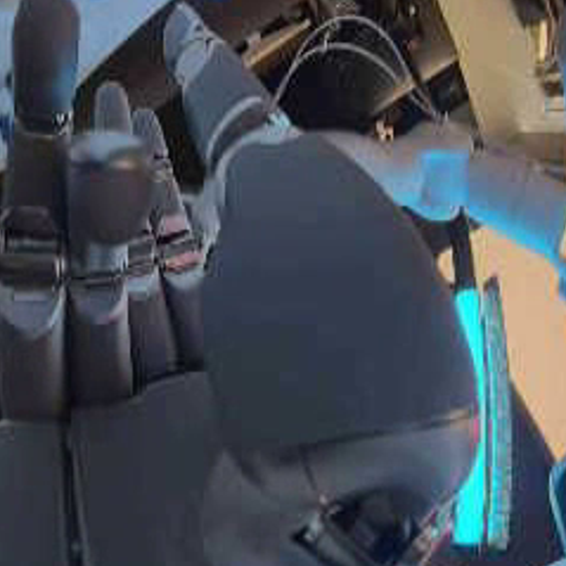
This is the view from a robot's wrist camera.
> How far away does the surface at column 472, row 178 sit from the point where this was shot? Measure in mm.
448
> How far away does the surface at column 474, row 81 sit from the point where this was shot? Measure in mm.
2377
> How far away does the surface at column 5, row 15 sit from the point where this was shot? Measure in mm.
89
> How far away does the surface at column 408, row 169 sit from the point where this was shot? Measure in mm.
437
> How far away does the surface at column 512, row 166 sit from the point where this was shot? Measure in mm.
399
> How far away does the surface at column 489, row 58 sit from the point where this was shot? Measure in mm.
2310
